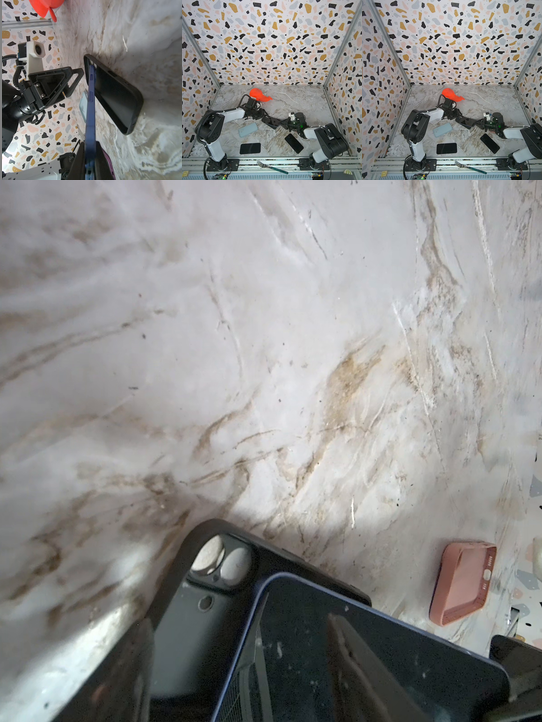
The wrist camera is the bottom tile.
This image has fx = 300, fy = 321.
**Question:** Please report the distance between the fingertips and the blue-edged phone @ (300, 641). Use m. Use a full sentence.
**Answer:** The blue-edged phone @ (300, 641) sits 0.047 m from the gripper's fingertips.

